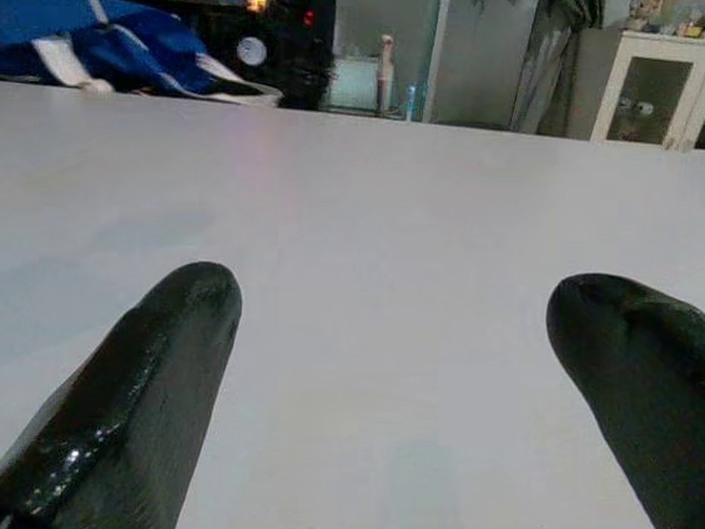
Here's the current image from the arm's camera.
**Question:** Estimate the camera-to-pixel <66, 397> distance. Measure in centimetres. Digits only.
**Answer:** 6.2

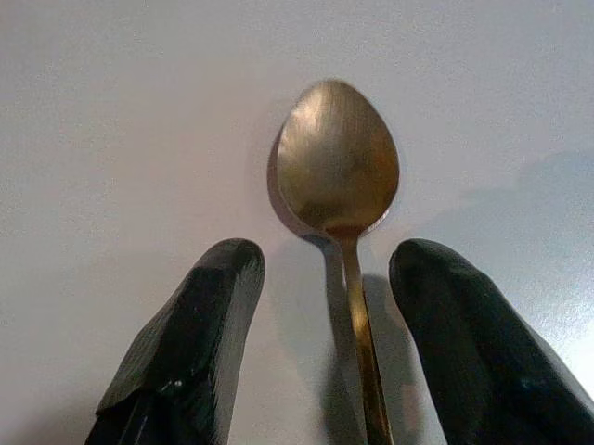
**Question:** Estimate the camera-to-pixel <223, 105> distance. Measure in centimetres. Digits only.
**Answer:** 14.6

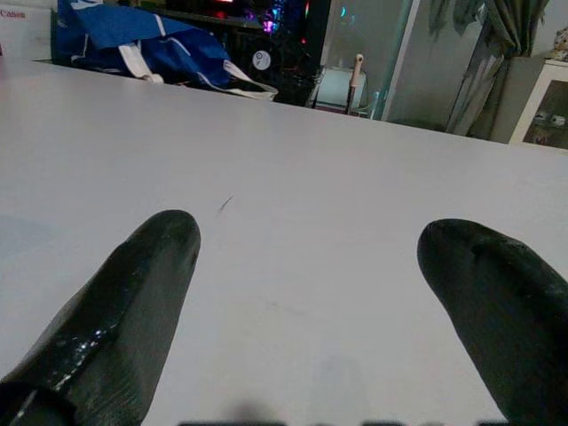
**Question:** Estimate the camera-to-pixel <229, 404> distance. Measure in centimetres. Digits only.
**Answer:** 13.6

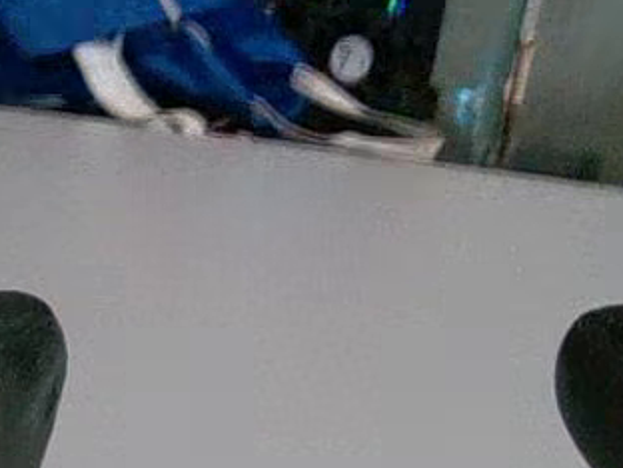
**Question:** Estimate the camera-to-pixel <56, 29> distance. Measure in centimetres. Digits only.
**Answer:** 73.6

